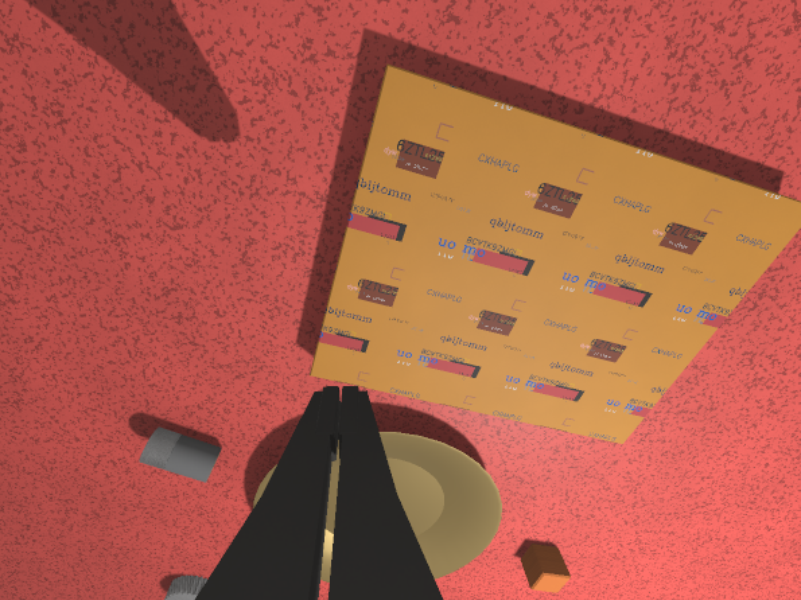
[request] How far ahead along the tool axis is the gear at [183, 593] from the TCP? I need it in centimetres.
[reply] 9.5 centimetres ahead.
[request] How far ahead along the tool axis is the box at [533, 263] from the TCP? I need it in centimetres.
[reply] 8.8 centimetres ahead.
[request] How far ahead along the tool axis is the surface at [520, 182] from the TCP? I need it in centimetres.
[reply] 8.8 centimetres ahead.
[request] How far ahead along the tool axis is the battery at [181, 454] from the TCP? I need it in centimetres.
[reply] 9.1 centimetres ahead.
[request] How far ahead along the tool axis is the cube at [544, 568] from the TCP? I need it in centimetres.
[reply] 8.6 centimetres ahead.
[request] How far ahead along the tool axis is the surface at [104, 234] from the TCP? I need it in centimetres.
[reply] 11.2 centimetres ahead.
